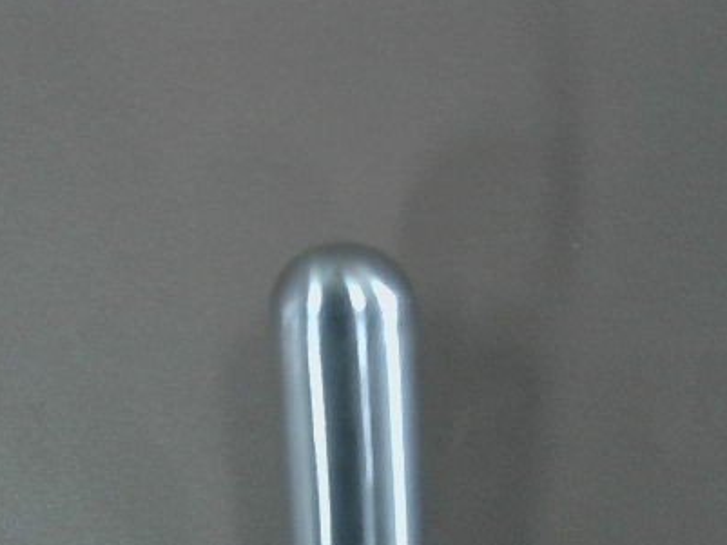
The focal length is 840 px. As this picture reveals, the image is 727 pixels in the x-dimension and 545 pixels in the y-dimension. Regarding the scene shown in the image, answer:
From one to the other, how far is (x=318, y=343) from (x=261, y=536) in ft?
0.158

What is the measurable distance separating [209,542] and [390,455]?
1.90 inches

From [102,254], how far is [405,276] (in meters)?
0.063

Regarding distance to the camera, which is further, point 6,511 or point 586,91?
point 6,511

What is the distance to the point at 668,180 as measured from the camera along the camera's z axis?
0.157 m

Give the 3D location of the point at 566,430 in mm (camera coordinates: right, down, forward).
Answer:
(39, 30, 167)

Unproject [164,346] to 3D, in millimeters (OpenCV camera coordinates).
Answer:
(-42, 16, 174)

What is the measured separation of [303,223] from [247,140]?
0.78 inches

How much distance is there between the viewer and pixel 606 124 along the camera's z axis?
15.7cm

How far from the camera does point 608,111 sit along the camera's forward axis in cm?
15.6

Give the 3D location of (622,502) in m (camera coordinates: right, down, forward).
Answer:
(0.049, 0.044, 0.168)

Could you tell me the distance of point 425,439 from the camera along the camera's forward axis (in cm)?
17.1

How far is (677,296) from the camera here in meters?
0.161

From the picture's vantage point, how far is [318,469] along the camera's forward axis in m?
0.161

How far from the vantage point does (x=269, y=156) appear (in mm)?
165

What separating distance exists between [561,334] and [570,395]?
0.040 ft

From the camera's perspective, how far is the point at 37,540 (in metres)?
0.186

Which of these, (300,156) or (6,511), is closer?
(300,156)

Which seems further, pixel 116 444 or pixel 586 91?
pixel 116 444

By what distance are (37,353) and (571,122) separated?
119 millimetres

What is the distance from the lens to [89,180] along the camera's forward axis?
17.0 cm
